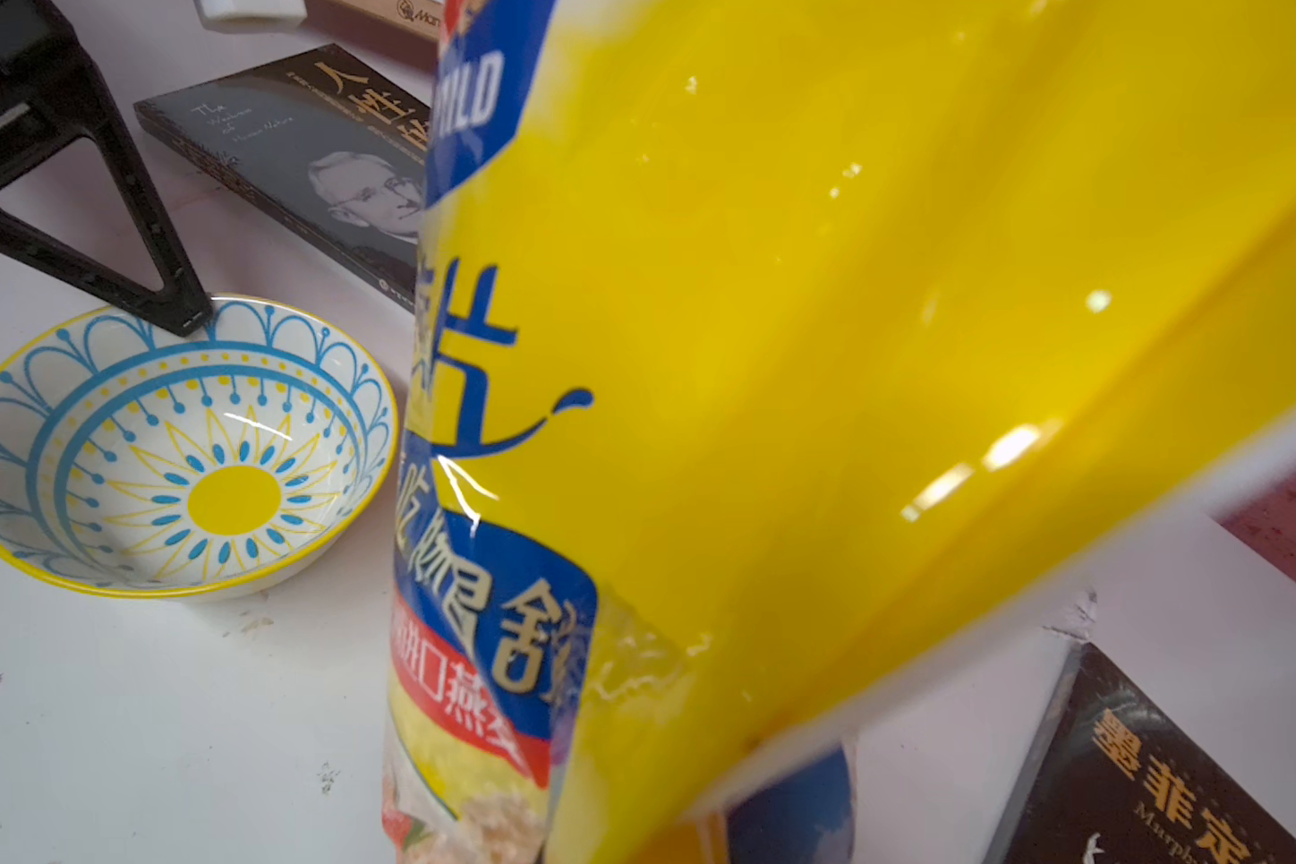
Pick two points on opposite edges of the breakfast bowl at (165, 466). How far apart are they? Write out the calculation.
True size ≈ 9.2 cm
Opposite edges: (175, 336), (175, 597)
Size in pixels = 597 - 336 = 261 px
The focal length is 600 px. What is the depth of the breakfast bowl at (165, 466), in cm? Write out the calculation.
Distance from the camera = focal length * true size / size in pixels = 600 * 9.2 / 261 = 21.1 cm
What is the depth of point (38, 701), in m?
0.194
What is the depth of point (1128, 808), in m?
0.296
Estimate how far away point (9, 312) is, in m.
0.258
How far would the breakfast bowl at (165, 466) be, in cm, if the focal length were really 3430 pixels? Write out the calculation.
Distance from the camera = focal length * true size / size in pixels = 3430 * 9.2 / 261 = 120.9 cm
